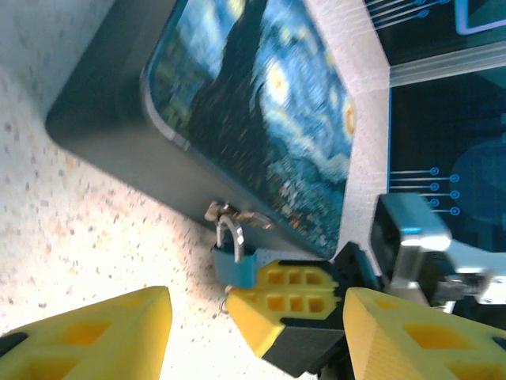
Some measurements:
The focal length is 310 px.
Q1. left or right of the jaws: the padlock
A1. Left

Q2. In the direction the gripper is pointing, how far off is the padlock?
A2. About 6.6 cm

